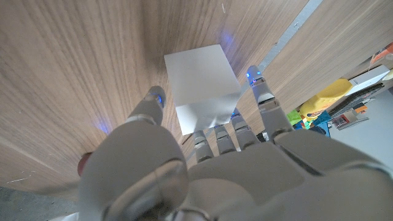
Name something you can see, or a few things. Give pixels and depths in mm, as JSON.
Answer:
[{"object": "cube", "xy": [203, 87], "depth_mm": 134}]

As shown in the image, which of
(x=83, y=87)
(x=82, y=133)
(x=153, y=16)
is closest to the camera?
(x=153, y=16)

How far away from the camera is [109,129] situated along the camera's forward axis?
0.782 ft

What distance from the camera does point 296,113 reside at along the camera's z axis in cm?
48.6

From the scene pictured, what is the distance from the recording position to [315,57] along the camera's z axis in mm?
232

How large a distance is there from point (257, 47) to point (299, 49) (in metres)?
0.079

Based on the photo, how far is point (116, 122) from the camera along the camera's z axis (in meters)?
0.230

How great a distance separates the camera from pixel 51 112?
0.572ft

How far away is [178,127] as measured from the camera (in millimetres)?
308

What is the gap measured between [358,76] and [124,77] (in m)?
0.690

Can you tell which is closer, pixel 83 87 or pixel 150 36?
pixel 150 36

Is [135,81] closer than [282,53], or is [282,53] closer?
[135,81]

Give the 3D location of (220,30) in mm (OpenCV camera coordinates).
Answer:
(25, -86, 146)

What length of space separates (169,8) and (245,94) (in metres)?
0.197

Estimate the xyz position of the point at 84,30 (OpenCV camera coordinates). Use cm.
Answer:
(-9.4, -6.7, 11.4)

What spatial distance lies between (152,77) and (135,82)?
21 mm

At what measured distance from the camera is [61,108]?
17.4 cm

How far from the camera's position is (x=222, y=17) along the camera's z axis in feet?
0.444
